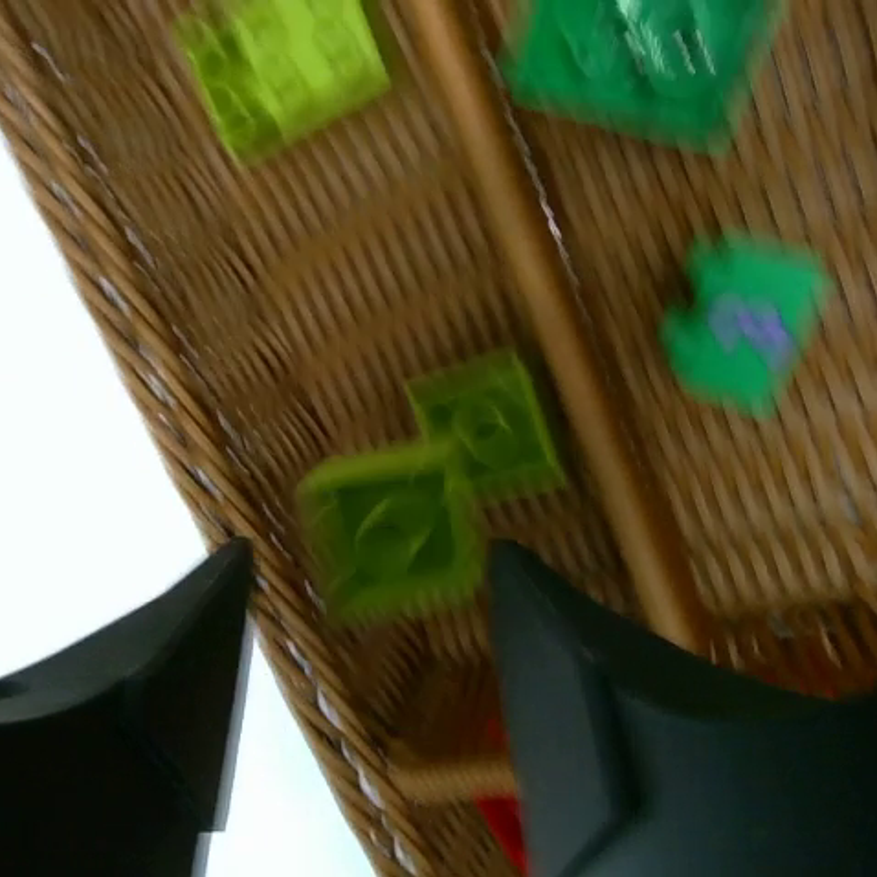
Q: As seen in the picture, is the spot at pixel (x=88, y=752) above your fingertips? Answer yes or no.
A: No.
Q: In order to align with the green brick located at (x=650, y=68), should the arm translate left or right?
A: Hmm, right.
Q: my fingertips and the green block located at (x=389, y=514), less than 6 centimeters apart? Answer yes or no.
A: Yes
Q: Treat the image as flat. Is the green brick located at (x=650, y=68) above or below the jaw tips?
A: The green brick located at (x=650, y=68) appears above the jaw tips in the image.
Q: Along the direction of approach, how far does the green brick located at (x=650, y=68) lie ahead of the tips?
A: Roughly 7.5 centimeters.
